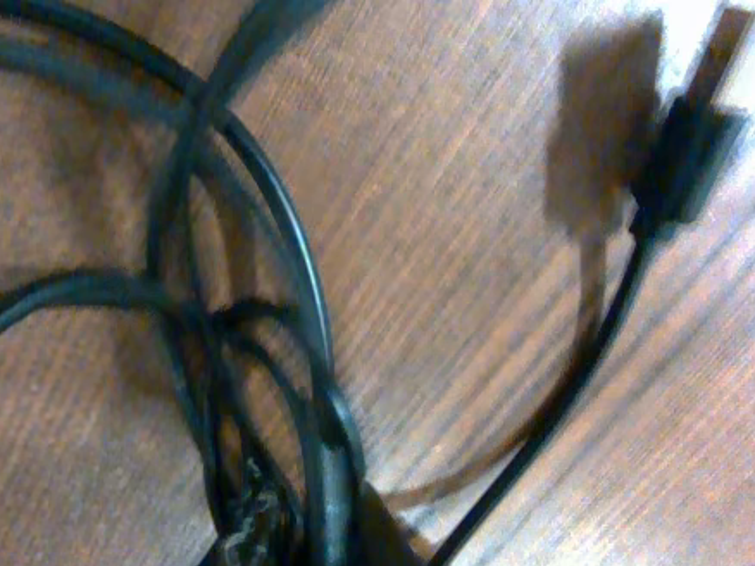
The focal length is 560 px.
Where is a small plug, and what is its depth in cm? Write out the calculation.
Pixel: (697, 137)
Edges: (668, 111), (733, 144)
Apparent span = sqrt((733 - 668)^2 + (144 - 111)^2) = 73 px
Physical span ≈ 1.1 cm
Depth = focal length * physical span / apparent span = 560 * 1.1 / 73 = 8.4 cm
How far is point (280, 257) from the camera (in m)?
0.094
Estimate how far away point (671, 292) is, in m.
0.106
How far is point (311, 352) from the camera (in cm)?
9.9
